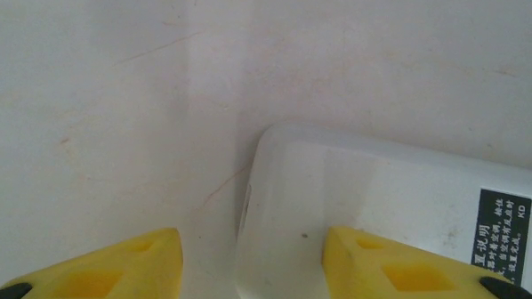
Prompt: After a vertical flip of this frame, where would the small black label at (503, 227) appear: left or right?
Response: right

Prompt: In standard pixel coordinates, does the small black label at (503, 227) have a smaller x-coordinate than the remote control at (354, 214)?
Response: no

Prompt: To approach the remote control at (354, 214), should a gripper at the image's centre head left or right in the picture?
Response: right

